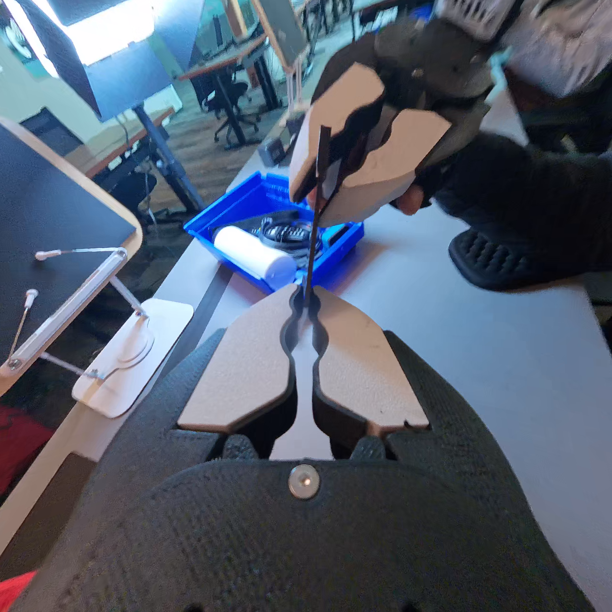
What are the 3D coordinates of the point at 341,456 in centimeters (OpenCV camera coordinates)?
(4.1, 17.4, 29.7)

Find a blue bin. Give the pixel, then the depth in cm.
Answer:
[212,225], 56.1 cm

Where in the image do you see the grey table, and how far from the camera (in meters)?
(463,364), 0.318 meters

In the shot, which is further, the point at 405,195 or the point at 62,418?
the point at 62,418

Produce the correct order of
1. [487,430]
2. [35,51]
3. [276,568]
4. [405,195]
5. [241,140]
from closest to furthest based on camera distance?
[276,568]
[487,430]
[405,195]
[35,51]
[241,140]

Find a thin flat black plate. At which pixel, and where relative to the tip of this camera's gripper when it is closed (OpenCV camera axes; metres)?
(313, 231), offset (0.004, -0.025, -0.027)

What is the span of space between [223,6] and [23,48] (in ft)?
8.969

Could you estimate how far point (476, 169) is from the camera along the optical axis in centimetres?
26.1

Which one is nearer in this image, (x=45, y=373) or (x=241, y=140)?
(x=45, y=373)

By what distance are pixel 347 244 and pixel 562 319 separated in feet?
0.995

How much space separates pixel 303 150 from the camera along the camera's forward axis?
0.131m

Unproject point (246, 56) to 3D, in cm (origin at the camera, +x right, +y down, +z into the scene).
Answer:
(-60.6, -253.4, 260.5)

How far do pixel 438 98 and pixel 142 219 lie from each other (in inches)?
99.40

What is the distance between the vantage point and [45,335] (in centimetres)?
32.9

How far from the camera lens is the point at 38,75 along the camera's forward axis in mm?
3358

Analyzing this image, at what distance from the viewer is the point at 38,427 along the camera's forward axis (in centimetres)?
128.0

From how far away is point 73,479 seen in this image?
1.234ft

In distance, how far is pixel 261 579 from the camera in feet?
0.127

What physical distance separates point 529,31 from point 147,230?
108.04 inches

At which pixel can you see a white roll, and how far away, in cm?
[255, 255], 44.8 cm

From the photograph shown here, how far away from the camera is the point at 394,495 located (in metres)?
0.048
